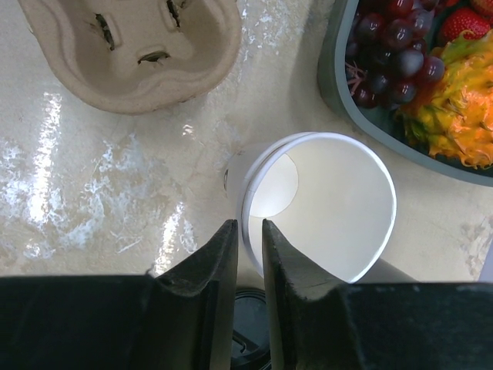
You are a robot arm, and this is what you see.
[request] How much farther forward along the gripper's pointing direction is the fruit tray at pixel column 336, row 96 than the fingertips, in centimetres? Answer in JSON.
[reply] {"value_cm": 11.0}
[request] What side-to-side motion aligns the claw with the fruit tray at pixel column 336, row 96, in centimetres? Answer in JSON. Positive means right.
[reply] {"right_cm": 6.2}
[request] Looking at this frame, how far are the fingertips from the round black lid at pixel column 250, row 350, in centimetres? Answer in JSON.
[reply] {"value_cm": 19.6}
